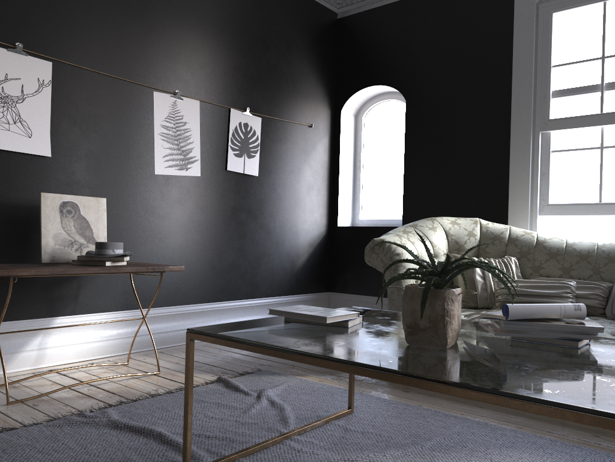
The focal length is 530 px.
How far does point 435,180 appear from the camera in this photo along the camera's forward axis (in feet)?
17.4

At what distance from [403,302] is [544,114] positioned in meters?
3.48

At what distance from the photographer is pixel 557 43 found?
4.53 meters

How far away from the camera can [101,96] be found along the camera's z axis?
3905mm

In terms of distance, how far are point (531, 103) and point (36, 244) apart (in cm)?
408

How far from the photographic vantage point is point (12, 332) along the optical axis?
9.73 ft

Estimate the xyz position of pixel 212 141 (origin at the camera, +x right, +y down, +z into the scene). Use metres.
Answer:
(-0.84, -0.89, 4.74)

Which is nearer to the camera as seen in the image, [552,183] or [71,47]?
[71,47]

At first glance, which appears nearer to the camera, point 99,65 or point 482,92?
point 99,65

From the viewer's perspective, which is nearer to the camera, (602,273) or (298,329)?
(298,329)

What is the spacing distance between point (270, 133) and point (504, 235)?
2.44 m

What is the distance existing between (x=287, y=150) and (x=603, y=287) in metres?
3.18

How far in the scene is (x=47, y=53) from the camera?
3.60 meters

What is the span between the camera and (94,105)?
387 cm

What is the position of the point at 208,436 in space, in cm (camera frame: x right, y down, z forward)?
(-45, 87, 239)

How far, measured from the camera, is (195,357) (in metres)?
4.04

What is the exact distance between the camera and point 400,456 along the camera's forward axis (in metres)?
2.24

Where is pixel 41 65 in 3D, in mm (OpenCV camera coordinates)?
(-1785, -1176, 3569)

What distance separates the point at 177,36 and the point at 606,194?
12.3 feet

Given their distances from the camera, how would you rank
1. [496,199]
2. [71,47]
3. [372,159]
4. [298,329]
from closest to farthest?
[298,329]
[71,47]
[496,199]
[372,159]

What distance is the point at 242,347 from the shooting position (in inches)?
69.9

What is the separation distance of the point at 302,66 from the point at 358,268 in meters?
2.25

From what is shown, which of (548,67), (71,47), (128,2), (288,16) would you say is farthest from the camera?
(288,16)
